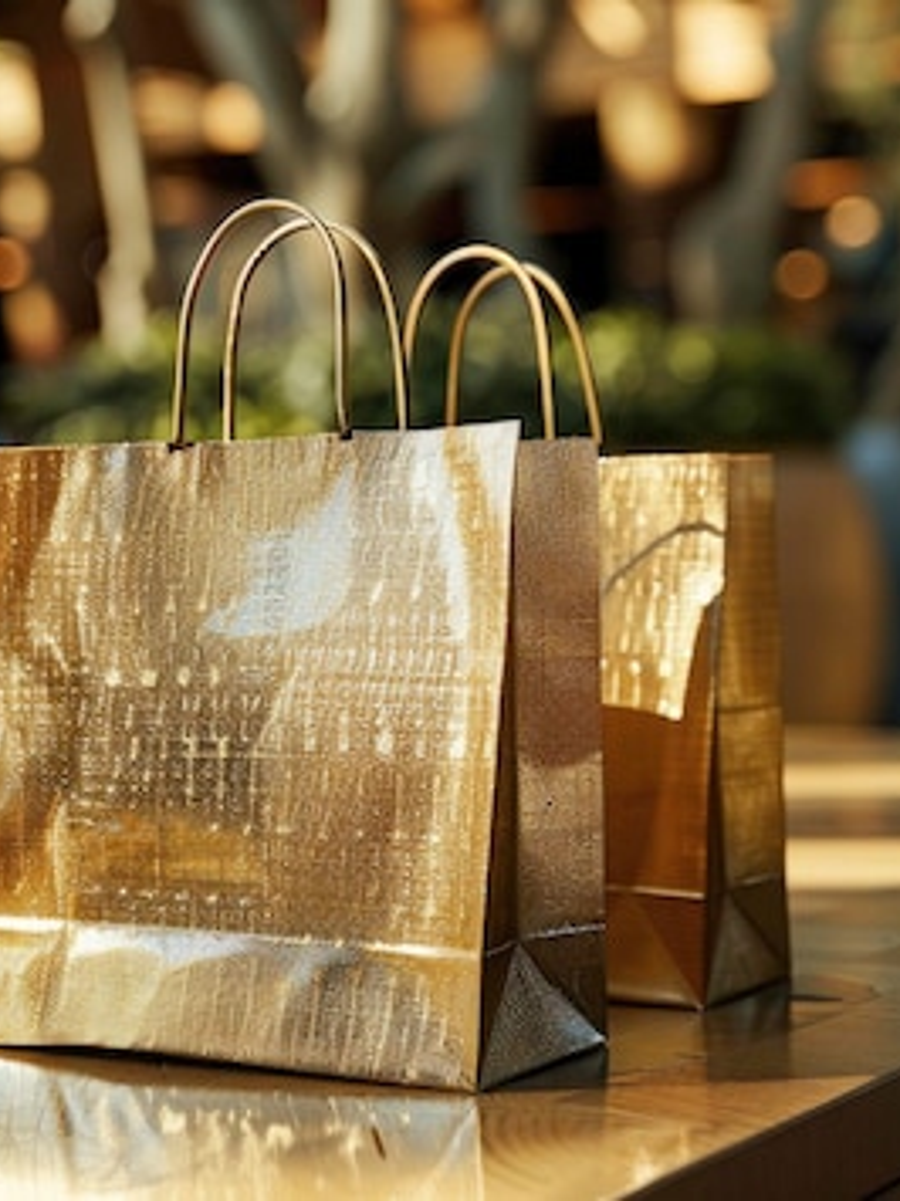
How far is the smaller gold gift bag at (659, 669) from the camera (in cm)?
120.2
